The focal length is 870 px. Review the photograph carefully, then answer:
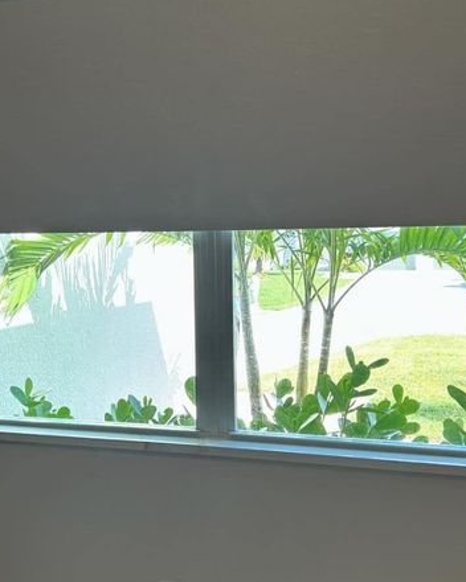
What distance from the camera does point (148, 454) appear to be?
104 inches

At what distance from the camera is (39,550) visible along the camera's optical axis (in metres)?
2.78

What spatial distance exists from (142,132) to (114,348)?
68 cm

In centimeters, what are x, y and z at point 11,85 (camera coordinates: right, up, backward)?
(-68, 63, -269)

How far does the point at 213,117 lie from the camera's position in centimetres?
247

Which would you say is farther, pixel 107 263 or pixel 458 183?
pixel 107 263

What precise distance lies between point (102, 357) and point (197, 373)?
12.9 inches

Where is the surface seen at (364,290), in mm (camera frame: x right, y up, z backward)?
(371, 2, -2481)

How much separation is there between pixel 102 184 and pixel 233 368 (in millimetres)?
674

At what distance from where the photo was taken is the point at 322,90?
2.37 m

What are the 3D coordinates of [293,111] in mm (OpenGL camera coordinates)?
(164, 490, -2397)

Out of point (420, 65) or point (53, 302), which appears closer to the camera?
point (420, 65)

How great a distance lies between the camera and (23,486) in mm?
2784

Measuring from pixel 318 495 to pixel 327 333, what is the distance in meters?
0.46

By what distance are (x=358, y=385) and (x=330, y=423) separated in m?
0.14

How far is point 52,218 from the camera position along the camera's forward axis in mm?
2680

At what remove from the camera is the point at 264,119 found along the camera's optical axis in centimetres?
243

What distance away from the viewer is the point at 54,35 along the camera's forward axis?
2.62 m

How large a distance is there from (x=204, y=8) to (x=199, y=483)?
4.49 ft

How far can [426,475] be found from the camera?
7.72 feet
